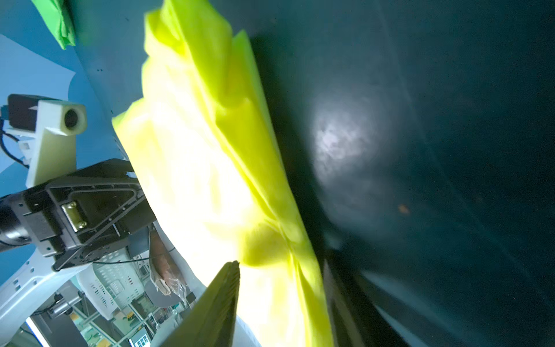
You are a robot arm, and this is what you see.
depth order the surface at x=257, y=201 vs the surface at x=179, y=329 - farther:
the surface at x=257, y=201
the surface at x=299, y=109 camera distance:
0.073 m
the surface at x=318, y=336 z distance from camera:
0.088 m
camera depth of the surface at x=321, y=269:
0.101 m
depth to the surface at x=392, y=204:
0.064 m
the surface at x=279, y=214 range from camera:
0.083 m
